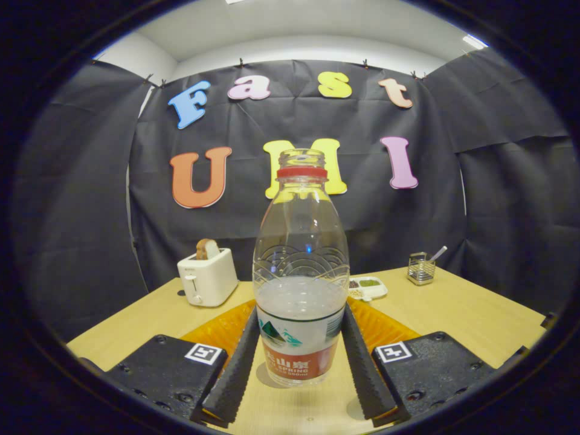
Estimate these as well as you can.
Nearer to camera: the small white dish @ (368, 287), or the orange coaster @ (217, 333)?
orange coaster

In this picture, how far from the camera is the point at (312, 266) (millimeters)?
97

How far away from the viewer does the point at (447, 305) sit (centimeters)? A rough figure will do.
34

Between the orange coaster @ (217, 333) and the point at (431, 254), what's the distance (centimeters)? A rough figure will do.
102

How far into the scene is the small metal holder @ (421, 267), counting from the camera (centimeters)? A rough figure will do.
53

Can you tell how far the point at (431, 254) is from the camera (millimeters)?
762

